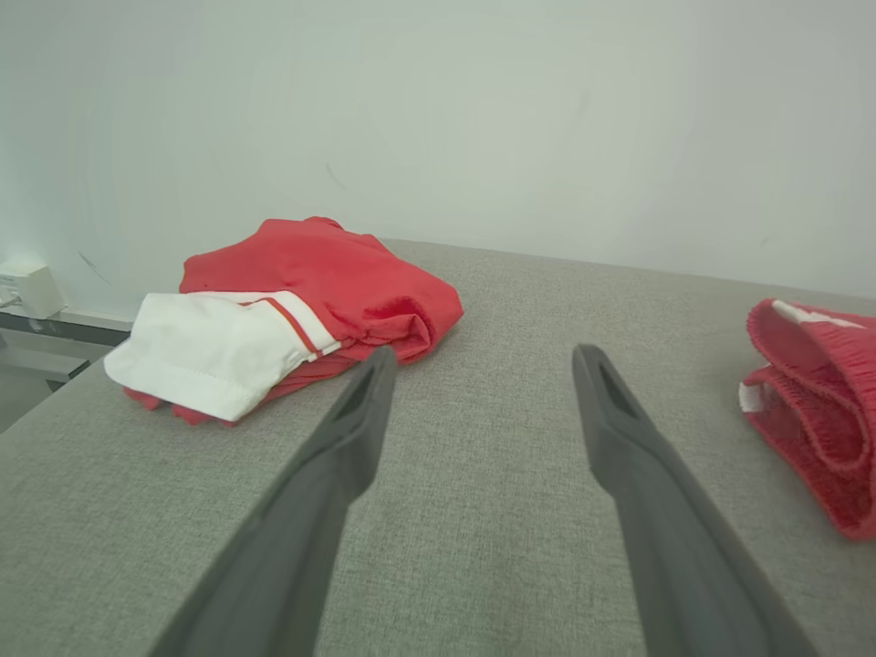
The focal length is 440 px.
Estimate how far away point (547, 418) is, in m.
0.243
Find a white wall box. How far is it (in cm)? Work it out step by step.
Location: (27, 285)
Edges: (13, 259), (41, 318)
Size in the image = √((41 − 13)² + (318 − 259)²) = 65 px
Actual size ≈ 11.1 cm
Depth = focal length × actual size / size in the image = 440 × 11.1 / 65 = 75.1 cm
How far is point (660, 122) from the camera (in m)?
0.517
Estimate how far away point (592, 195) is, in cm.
56.9
